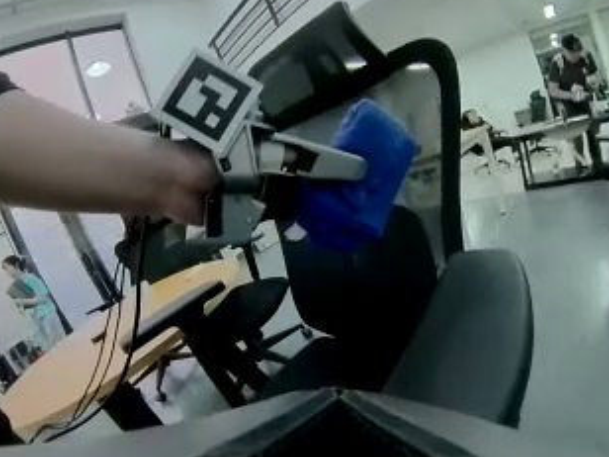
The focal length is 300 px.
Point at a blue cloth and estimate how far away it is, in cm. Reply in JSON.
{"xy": [350, 190], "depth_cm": 28.9}
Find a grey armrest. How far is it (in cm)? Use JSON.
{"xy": [471, 321], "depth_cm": 19.3}
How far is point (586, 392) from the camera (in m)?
0.758
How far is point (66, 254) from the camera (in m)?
3.236
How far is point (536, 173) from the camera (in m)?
2.826
